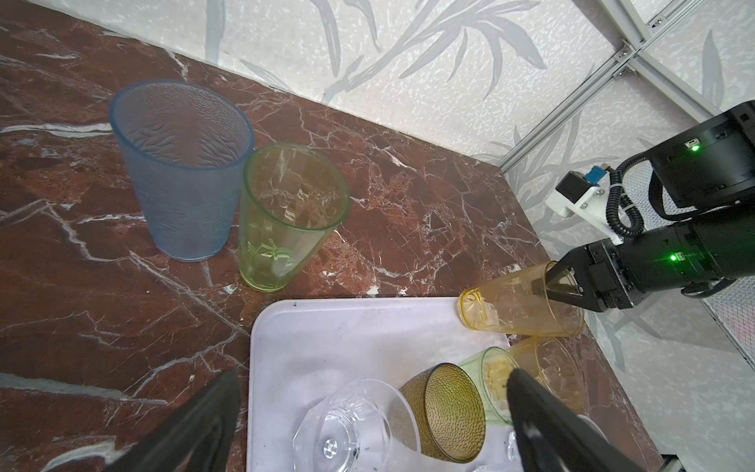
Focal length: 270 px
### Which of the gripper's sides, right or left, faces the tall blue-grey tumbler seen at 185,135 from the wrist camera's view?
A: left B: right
A

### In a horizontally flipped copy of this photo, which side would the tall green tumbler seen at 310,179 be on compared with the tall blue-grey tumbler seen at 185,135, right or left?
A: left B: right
A

